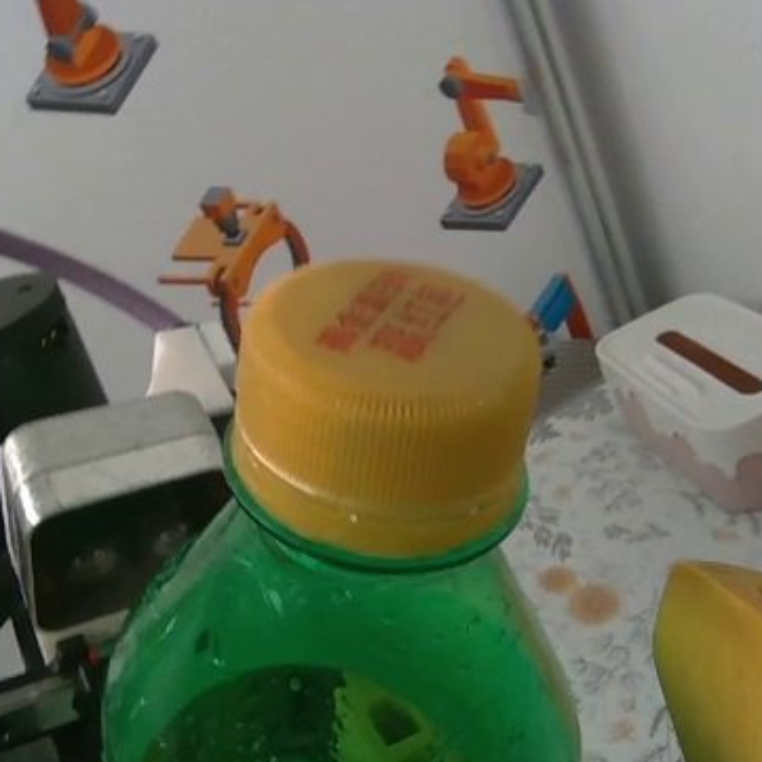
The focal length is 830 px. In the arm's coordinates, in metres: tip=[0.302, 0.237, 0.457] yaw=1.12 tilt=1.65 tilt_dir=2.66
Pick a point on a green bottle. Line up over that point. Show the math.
Green bottle: at (343, 653)
Where the gripper would land: (286, 605)
Error right in the picture: about 0.007 m
Error up in the picture: about -0.011 m
Picture right, in the arm's axes = (cos(yaw), sin(yaw)) = (cos(1.12), sin(1.12)) = (0.436, 0.900)
Picture up, in the arm's axes = (-sin(yaw), cos(yaw)) = (-0.900, 0.436)
Move = error right * picture right + error up * picture up = 0.007 * (0.436, 0.900) + (-0.011) * (-0.900, 0.436) = (0.013, 0.002) m
Target = tip + move = (0.302, 0.237) + (0.013, 0.002) = (0.315, 0.239) m
Distance to move = sqrt(0.013^2 + 0.002^2) = 0.013 m
Lined up to begin with (within 0.02 m)? 0.013 < 0.02, so yes
